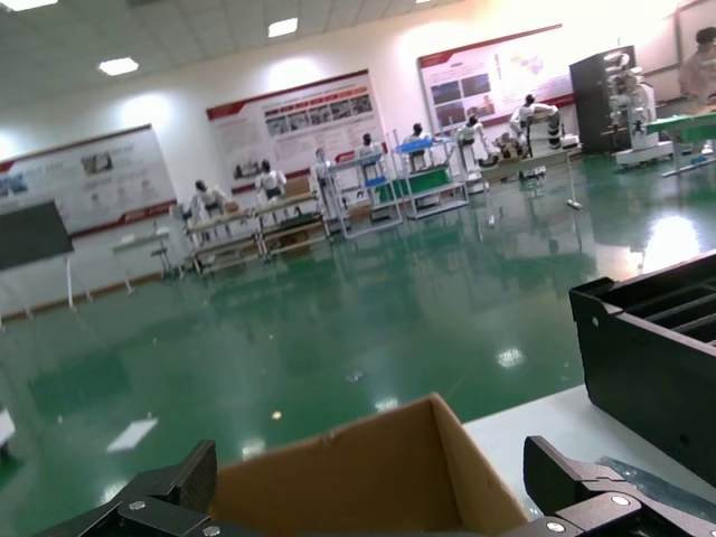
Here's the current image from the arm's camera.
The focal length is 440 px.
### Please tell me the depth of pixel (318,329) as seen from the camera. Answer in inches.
138.7

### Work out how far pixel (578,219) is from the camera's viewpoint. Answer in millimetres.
4426

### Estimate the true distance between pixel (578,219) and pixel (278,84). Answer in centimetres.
513.5

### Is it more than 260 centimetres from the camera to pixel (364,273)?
Yes.

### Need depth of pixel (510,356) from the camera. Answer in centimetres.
237.5

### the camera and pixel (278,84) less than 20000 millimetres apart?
Yes.

